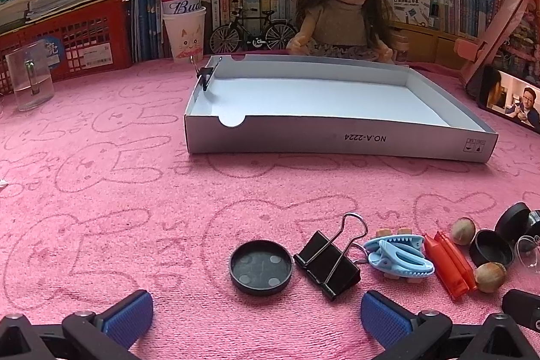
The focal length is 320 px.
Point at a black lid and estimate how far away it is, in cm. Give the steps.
Pixel: (261, 265)
Edges: (229, 268), (291, 268)
Size in the image = 291 - 229 = 62 px
Physical size ~ 3.4 cm
Depth = focal length * physical size / size in the image = 320 * 3.4 / 62 = 17.5 cm
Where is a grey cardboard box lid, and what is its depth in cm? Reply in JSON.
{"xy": [259, 102], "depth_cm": 35.3}
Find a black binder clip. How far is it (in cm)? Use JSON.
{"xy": [328, 267], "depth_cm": 16.6}
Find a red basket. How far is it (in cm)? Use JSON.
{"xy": [99, 26], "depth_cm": 48.0}
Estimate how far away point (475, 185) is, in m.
0.246
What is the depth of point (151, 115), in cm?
33.5
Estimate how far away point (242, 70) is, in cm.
42.9
